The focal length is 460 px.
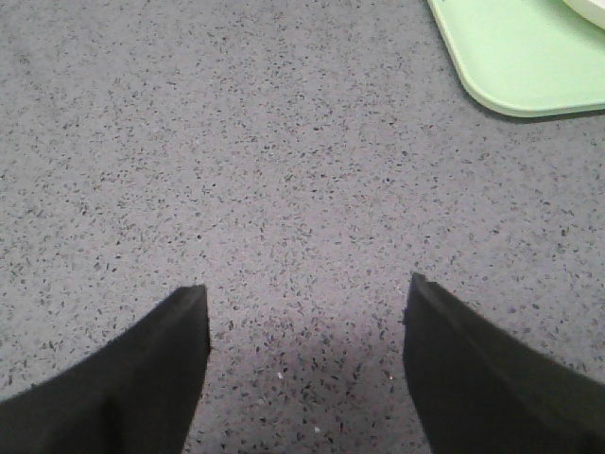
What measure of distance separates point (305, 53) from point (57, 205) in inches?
7.00

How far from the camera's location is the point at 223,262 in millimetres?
235

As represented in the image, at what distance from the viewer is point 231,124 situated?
28.1 cm

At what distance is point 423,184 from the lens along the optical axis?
0.840ft

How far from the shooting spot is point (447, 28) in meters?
0.299

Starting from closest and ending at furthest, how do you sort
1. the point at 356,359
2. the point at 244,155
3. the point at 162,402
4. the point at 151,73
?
the point at 162,402, the point at 356,359, the point at 244,155, the point at 151,73

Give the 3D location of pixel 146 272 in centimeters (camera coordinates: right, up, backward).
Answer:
(-7.8, -3.2, -23.3)

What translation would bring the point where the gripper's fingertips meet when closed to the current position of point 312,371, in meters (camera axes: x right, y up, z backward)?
(0.004, -0.039, -0.091)

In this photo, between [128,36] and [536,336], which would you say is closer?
[536,336]

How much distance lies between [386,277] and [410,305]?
0.120 m

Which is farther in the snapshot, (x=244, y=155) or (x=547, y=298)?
(x=244, y=155)

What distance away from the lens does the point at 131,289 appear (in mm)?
228

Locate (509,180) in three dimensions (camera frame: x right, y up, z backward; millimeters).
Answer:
(112, 15, -257)

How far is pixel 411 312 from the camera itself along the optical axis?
11.0cm

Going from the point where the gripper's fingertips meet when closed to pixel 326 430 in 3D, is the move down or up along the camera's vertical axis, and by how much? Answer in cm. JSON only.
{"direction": "down", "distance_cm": 6.0}

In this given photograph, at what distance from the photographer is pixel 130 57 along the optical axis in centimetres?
31.3

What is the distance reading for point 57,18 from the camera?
0.335m

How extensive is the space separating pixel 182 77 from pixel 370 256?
0.557 ft

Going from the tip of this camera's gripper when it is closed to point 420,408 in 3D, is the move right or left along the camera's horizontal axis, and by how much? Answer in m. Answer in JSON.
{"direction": "right", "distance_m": 0.027}

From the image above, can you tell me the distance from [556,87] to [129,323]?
0.276 meters

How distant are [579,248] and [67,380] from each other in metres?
0.239

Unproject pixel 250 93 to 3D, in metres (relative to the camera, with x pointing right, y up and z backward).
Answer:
(-0.034, 0.072, -0.294)

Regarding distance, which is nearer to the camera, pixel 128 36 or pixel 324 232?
pixel 324 232

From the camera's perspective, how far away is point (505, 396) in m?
0.065

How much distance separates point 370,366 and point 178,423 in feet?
0.422

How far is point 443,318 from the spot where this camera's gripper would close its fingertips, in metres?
0.040

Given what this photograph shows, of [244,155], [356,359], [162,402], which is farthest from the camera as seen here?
[244,155]
